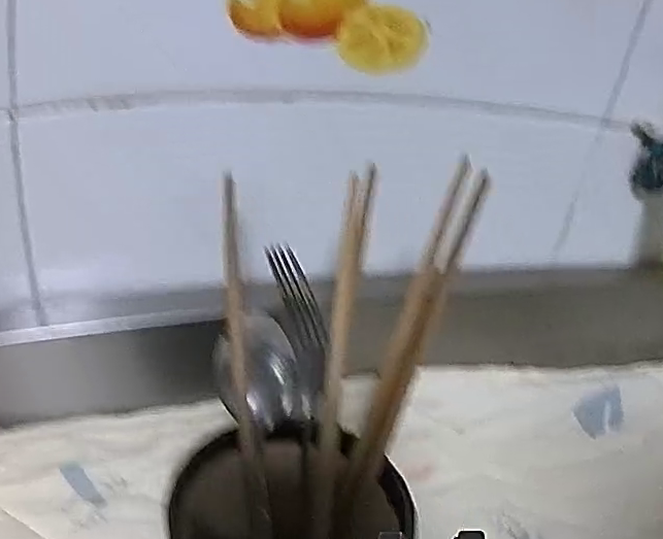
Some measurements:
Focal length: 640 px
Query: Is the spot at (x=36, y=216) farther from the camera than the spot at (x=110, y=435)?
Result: No.
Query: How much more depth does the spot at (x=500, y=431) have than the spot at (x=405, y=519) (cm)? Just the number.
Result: 16.2
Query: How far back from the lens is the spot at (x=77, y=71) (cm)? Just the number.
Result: 27.1
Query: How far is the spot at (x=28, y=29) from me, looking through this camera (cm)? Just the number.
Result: 25.1
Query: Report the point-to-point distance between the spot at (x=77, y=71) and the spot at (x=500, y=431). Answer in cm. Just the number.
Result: 34.2
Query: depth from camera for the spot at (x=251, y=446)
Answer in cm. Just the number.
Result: 27.5
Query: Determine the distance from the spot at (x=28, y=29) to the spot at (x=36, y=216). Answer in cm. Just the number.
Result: 9.7
